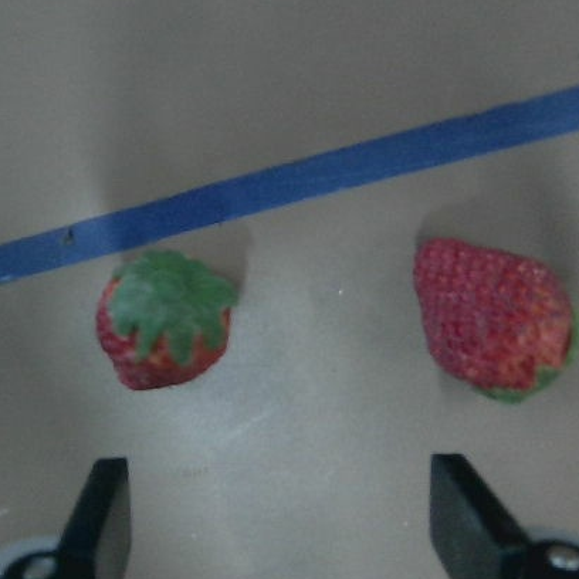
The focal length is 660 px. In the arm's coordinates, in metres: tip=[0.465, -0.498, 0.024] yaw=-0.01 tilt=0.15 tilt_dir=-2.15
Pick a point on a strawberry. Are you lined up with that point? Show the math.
Strawberry: pixel (163, 310)
Going straight down, the gripper lands at: (278, 445)
Error right in the picture ≈ -0.023 m
Error up in the picture ≈ 0.048 m
Picture right, in the arm's axes = (cos(yaw), sin(yaw)) = (cos(-0.01), sin(-0.01)) = (1.000, -0.010)
Picture up, in the arm's axes = (-sin(yaw), cos(yaw)) = (0.010, 1.000)
Move = error right * picture right + error up * picture up = -0.023 * (1.000, -0.010) + 0.048 * (0.010, 1.000) = (-0.023, 0.048) m
New position = tip + move = (0.465, -0.498) + (-0.023, 0.048) = (0.442, -0.450) m
Distance to move = sqrt((-0.023)^2 + 0.048^2) = 0.053 m
Lined up (within 0.02 m)? 0.053 >= 0.02, so no
